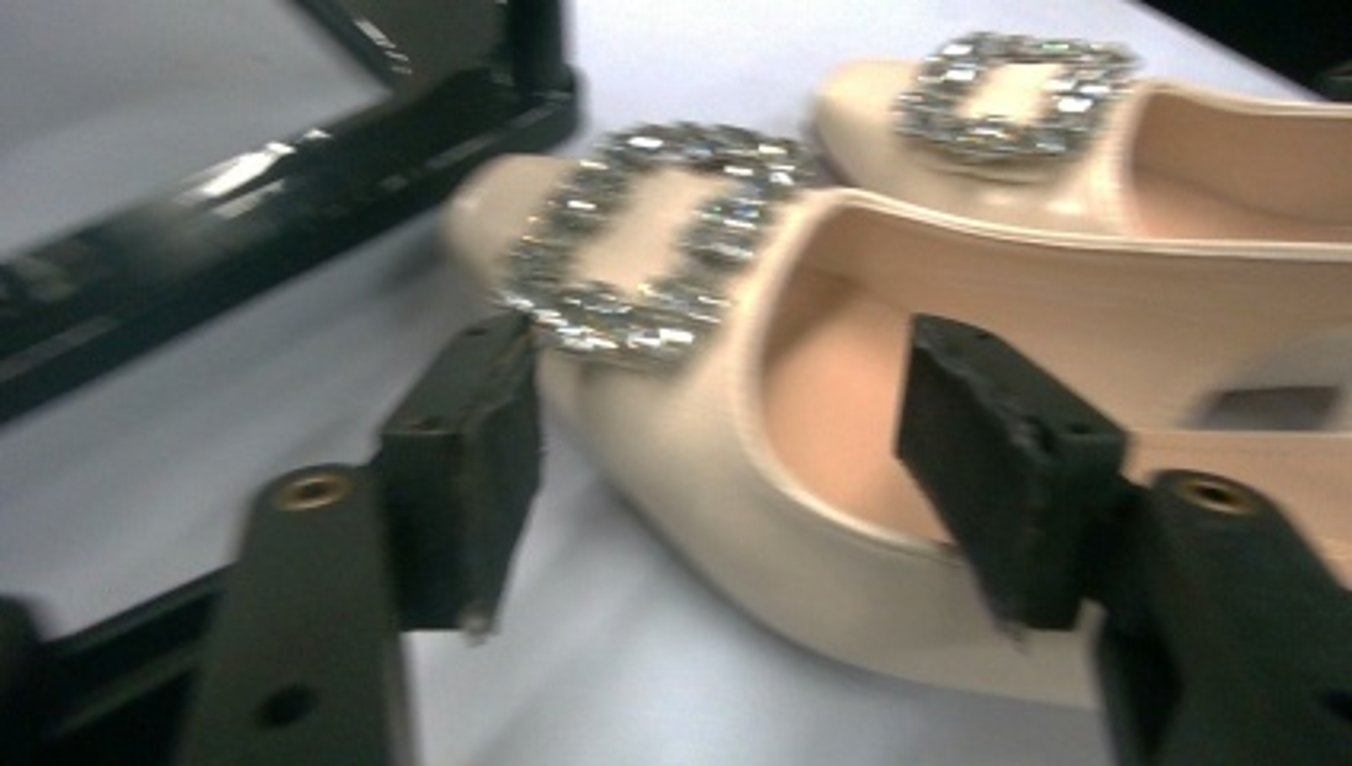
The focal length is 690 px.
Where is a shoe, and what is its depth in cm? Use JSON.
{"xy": [719, 390], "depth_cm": 10.7}
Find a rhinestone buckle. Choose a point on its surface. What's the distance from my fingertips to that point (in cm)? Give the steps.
Where the fingertips would meet: pixel (737, 395), depth: about 11.2 cm
Rhinestone buckle: pixel (983, 138), depth: about 15.2 cm
Ahead = object depth - fingertip depth = 15.2 - 11.2 = 4.0 cm
Right of the fingertips: about 5.8 cm
Down from the fingertips: about -5.6 cm
Distance = sqrt(ahead^2 + right^2 + down^2) = sqrt(4.0^2 + 5.8^2 + (-5.6)^2) = 9.0 cm
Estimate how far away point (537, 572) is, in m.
0.131
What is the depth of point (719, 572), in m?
0.124
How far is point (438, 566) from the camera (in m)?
0.075
